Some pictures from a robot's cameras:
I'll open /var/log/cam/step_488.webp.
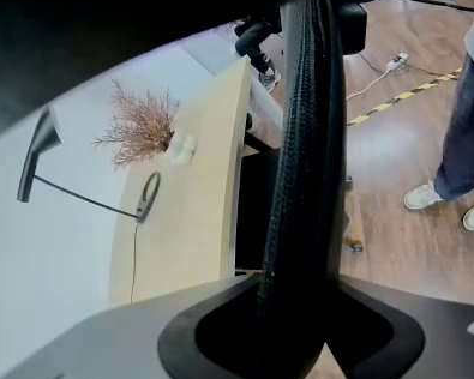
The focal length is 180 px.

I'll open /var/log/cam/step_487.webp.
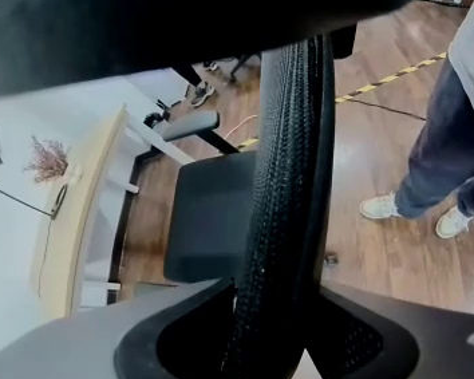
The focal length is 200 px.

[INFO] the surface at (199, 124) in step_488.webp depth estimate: 60 cm.
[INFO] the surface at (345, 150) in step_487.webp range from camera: 98 cm.
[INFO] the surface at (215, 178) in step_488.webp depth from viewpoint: 44 cm.
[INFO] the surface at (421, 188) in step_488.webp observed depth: 55 cm.
